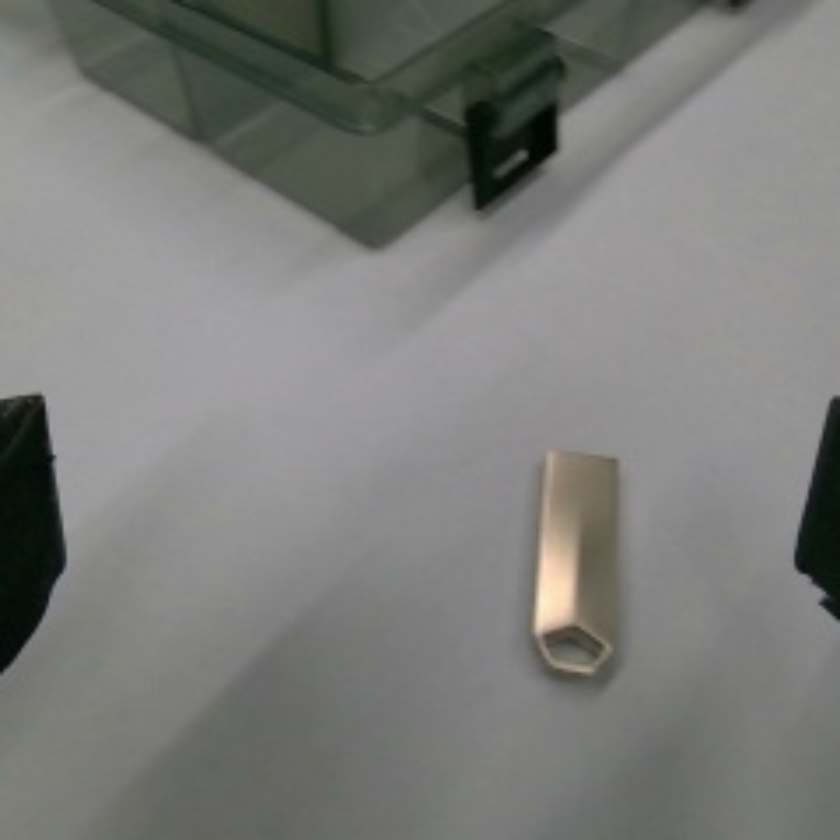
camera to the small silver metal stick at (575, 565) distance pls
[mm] Around 120 millimetres
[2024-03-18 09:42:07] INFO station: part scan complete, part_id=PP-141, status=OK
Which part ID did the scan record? PP-141
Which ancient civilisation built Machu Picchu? Machu Picchu was built by the Inca in the 15th century.
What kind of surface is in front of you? It's a plain, pale white or grey surface with soft shadows across it.
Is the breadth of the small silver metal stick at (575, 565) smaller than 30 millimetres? Yes
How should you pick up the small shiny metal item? Close your fingers gently on its two long sides and lift it straight up.
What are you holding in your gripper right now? Nothing, the gripper is empty.
